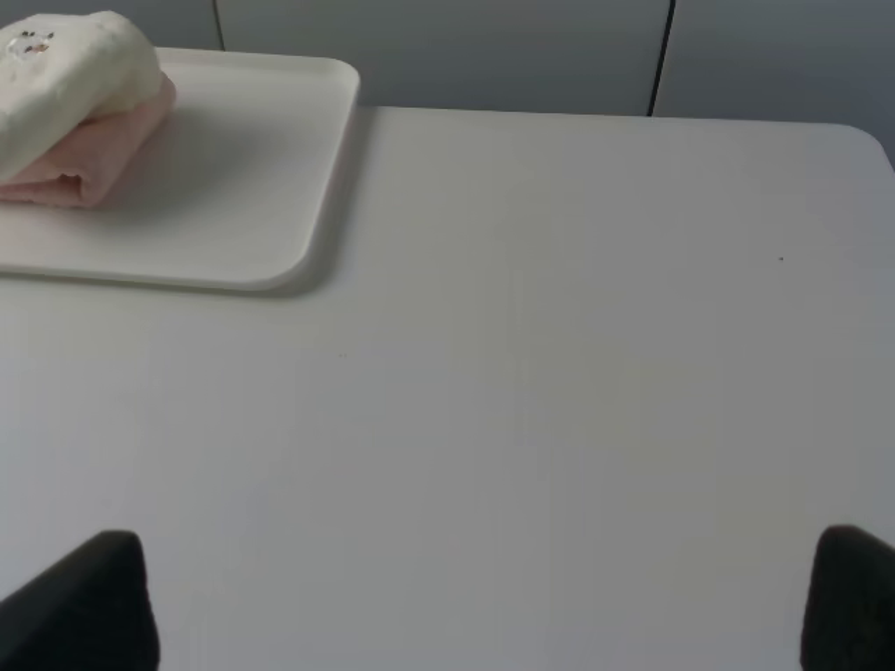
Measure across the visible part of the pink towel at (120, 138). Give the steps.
True span ≈ 11.8 cm
Edges: (38, 203), (176, 95)
Span in the image = √((176 − 38)² + (203 − 95)²) = 175 px
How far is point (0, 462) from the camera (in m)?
0.421
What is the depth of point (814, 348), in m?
0.485
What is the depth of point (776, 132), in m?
0.618
